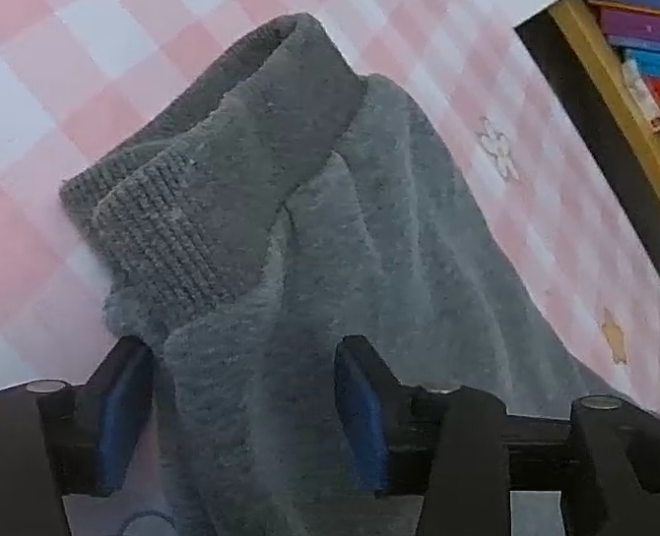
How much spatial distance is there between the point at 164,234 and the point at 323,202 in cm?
4.6

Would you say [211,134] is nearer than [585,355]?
Yes

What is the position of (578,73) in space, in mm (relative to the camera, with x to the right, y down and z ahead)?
(204, -152, 557)

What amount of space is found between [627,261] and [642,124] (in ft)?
0.370

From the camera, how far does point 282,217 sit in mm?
171

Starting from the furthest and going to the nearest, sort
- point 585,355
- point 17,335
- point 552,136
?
point 552,136 → point 585,355 → point 17,335

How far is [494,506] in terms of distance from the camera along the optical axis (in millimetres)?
77

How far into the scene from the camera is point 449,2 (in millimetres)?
414

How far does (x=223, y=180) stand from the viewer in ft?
0.519

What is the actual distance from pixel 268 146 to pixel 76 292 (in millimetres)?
57

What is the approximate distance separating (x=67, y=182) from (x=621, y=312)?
0.380m

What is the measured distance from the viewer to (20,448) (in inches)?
3.27

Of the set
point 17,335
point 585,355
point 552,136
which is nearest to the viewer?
point 17,335

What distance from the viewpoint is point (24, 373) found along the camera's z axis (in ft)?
0.467

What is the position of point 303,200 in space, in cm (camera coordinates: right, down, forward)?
(-0.6, -1.6, 17.7)

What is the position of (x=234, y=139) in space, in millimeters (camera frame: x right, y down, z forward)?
(-22, -29, 165)

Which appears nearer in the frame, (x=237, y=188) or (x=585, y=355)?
(x=237, y=188)

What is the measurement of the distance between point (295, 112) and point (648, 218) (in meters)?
0.497

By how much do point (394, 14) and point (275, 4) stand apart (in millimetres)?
100

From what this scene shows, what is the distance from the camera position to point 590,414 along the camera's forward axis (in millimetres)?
96

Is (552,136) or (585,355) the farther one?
(552,136)

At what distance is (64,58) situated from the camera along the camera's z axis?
17.8 centimetres

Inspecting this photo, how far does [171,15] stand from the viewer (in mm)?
218
